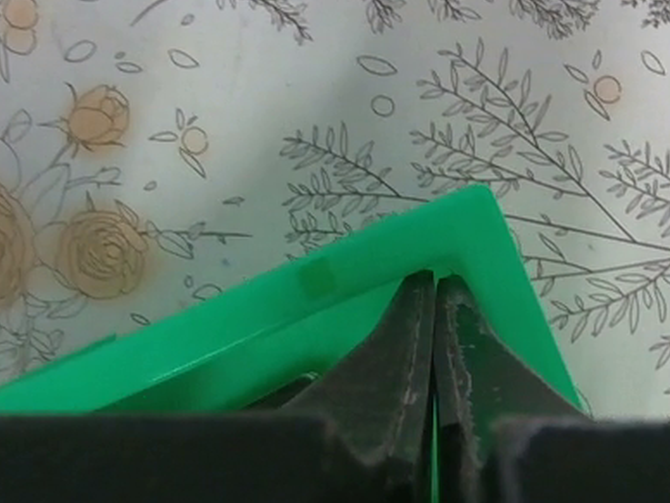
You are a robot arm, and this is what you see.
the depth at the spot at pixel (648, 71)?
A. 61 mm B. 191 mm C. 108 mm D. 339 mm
B.

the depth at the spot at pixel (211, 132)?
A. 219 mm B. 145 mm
A.

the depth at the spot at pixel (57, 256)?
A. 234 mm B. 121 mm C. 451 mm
A.

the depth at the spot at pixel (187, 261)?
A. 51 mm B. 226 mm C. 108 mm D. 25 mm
B.

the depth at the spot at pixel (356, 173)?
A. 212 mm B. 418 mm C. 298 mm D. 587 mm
A.

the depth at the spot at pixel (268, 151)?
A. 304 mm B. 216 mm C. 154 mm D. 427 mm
B.

